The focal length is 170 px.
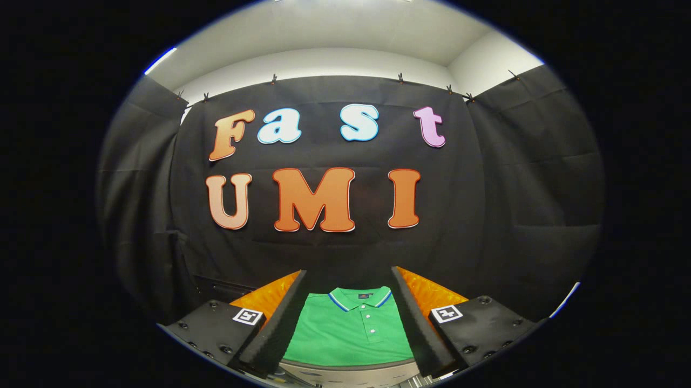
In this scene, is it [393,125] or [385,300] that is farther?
[393,125]

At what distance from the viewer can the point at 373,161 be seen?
2.612 feet

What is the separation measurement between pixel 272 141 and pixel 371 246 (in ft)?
2.50

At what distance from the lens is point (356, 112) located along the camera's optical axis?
0.80 metres

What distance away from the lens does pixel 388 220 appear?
0.80 meters

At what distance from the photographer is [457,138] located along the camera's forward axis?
0.86 metres

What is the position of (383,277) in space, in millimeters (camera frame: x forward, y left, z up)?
(797, -168, -478)

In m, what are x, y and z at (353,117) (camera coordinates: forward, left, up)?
(0.799, -0.014, 0.467)

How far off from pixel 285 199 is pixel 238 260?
1.595ft

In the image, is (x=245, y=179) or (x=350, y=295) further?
(x=245, y=179)

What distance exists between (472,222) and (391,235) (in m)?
0.54

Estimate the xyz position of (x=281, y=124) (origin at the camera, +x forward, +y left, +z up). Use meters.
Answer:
(0.763, 0.351, 0.423)

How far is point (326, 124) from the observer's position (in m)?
0.79

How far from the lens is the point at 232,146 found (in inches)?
28.82

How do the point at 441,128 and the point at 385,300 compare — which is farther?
the point at 441,128

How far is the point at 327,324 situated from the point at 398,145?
86.7 cm

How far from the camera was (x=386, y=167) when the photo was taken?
80.1 centimetres

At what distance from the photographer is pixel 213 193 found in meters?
0.72

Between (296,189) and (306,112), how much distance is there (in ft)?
1.52

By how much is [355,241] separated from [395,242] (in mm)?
201

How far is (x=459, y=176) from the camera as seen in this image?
2.760 ft
